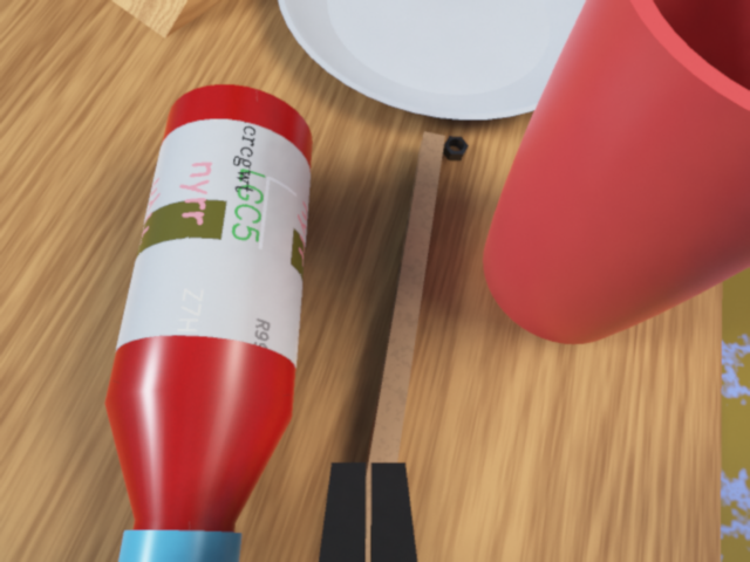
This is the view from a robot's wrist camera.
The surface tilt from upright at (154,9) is 57°.
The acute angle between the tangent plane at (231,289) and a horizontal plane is 17°.
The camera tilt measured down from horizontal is 64°.
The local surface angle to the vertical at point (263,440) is 25°.
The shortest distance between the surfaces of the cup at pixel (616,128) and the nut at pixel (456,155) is 3 cm.
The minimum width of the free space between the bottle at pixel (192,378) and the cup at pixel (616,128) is 7 cm.
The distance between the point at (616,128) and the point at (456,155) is 12 cm.
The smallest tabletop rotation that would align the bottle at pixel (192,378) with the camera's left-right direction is 89°.
